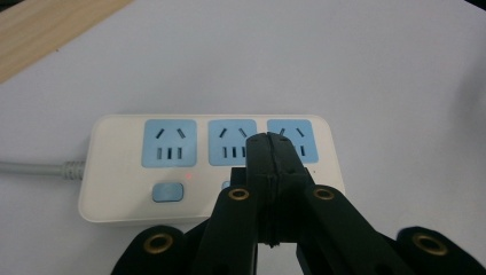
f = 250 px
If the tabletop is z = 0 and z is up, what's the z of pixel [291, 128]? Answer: 3.0cm
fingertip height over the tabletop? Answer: 8.3cm
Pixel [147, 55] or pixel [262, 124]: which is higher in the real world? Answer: pixel [262, 124]
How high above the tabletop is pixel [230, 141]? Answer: 3.1cm
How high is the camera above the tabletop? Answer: 18.7cm
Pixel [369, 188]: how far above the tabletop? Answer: 0.0cm
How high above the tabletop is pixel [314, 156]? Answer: 3.0cm
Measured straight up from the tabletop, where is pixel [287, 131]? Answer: 3.1cm
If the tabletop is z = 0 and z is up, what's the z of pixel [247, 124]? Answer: 3.1cm
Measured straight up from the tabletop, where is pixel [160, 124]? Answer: 3.1cm
